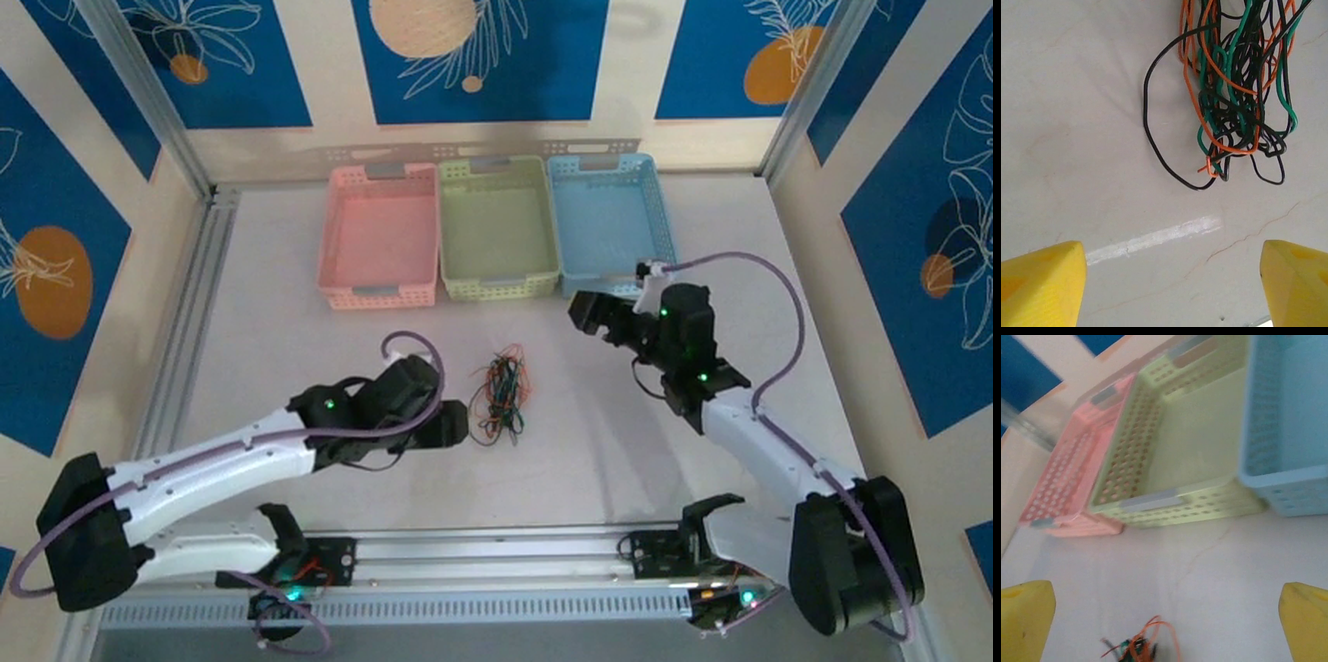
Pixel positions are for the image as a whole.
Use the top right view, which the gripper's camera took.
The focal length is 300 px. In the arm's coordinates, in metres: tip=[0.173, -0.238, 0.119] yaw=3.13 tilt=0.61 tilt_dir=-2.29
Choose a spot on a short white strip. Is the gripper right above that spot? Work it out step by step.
Short white strip: at (1153, 237)
Going straight down, the gripper lands at: (1105, 201)
Offset right in the image ≈ 0.031 m
Offset up in the image ≈ -0.027 m
Image right, in the arm's axes = (cos(yaw), sin(yaw)) = (cos(3.13), sin(3.13)) = (-1.000, 0.012)
Image up, in the arm's axes = (-sin(yaw), cos(yaw)) = (-0.012, -1.000)
Move = offset right × image right + offset up × image up = 0.031 × (-1.000, 0.012) + (-0.027) × (-0.012, -1.000) = (-0.031, 0.027) m
Target = tip + move = (0.173, -0.238) + (-0.031, 0.027) = (0.142, -0.211) m
Distance to move = √((-0.031)² + 0.027²) = 0.041 m
Lined up (within 0.02 m)? 0.041 ≥ 0.02, so no
